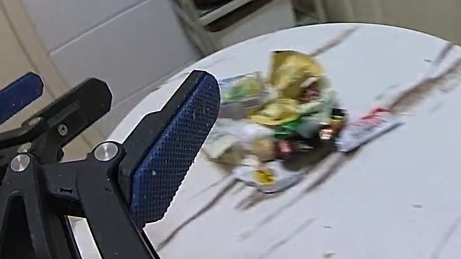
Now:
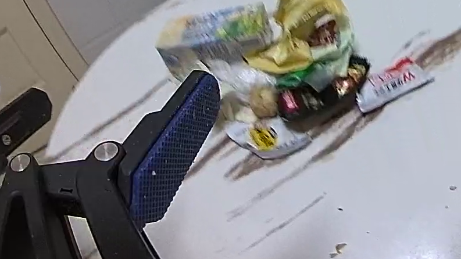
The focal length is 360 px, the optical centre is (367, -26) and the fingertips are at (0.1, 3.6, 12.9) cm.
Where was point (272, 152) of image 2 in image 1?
[273, 187]
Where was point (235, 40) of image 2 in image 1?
[238, 102]
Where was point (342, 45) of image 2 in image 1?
[324, 100]
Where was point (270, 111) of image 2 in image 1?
[269, 156]
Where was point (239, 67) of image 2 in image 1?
[243, 123]
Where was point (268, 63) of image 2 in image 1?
[265, 118]
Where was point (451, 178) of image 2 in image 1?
[418, 198]
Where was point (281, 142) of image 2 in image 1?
[279, 179]
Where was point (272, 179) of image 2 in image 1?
[273, 208]
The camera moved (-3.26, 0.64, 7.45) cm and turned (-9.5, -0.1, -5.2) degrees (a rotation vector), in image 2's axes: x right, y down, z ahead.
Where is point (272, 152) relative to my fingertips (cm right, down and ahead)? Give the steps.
Same point in image 1: (273, 187)
Lens distortion: too large to triangulate
Depth by eye: about 24.8 cm
Right of the camera: about -7.3 cm
Down from the camera: about 13.8 cm
Offset = (right, down, depth) - fingertips = (-7.3, 13.8, 24.8) - (0.1, 3.6, 12.9) = (-7.4, 10.2, 11.9) cm
If I closed now, would that point be between the fingertips? no
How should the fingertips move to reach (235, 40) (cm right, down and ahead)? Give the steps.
Same point in image 1: (238, 102)
Lens distortion: too large to triangulate
Depth by eye: about 31.4 cm
Right of the camera: about -12.2 cm
Down from the camera: about 6.2 cm
Offset = (right, down, depth) - fingertips = (-12.2, 6.2, 31.4) - (0.1, 3.6, 12.9) = (-12.3, 2.6, 18.5) cm
If I closed now, would that point be between the fingertips? no
